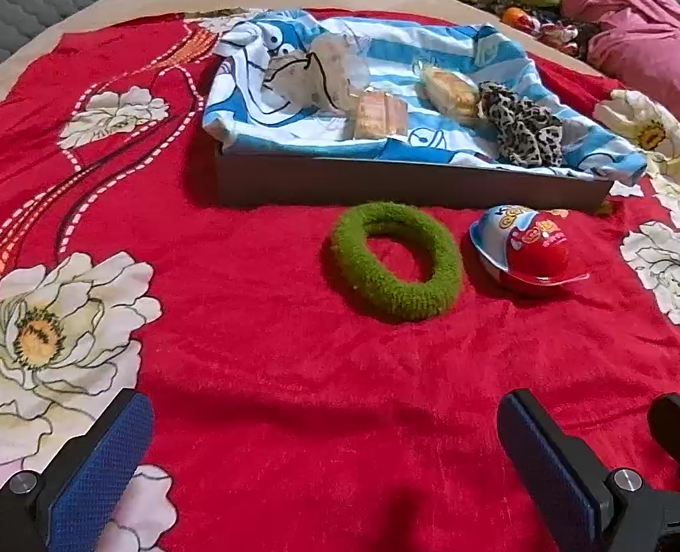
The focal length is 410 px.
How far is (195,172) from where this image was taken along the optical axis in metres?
0.262

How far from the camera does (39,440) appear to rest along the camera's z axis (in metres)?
0.133

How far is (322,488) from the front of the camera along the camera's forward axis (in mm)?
144

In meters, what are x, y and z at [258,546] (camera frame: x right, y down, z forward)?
(-0.029, 0.098, 0.125)

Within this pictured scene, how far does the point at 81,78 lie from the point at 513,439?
1.458ft

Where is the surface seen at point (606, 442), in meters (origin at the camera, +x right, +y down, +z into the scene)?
(0.127, 0.079, 0.157)

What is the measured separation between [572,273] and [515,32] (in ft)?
2.337

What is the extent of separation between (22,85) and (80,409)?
0.387 metres

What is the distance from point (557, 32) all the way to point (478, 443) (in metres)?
0.836

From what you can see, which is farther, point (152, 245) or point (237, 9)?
point (237, 9)

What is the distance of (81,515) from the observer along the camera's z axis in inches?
2.48

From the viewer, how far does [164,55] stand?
371mm

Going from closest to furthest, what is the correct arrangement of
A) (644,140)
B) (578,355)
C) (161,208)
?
(578,355)
(161,208)
(644,140)

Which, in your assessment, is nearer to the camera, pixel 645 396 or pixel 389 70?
pixel 645 396

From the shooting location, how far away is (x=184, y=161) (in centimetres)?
26.9

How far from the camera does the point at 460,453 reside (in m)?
0.154

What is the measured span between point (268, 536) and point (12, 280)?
0.186 meters

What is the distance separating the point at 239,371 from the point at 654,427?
0.162m

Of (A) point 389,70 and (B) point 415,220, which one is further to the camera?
(A) point 389,70

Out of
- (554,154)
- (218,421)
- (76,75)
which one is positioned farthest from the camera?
(76,75)

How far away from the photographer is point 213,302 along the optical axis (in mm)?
194

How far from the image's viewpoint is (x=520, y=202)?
27.8 cm

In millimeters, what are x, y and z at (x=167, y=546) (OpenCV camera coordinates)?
(-62, 99, 118)
